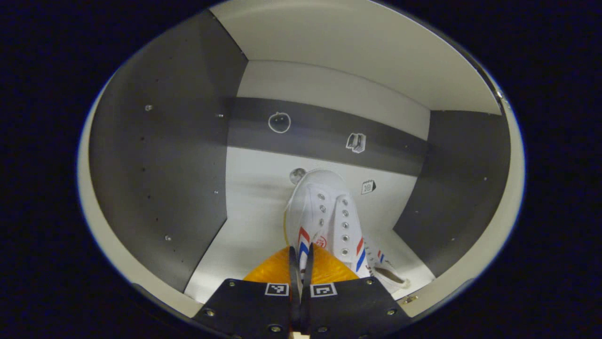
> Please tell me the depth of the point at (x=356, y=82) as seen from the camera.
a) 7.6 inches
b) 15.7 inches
a) 7.6 inches
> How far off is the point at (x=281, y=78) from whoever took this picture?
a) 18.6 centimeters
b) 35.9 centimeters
a) 18.6 centimeters
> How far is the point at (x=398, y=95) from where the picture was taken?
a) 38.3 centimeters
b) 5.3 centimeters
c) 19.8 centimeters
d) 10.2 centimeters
c) 19.8 centimeters
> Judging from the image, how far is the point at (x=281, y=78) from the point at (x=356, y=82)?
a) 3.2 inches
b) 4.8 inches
b) 4.8 inches
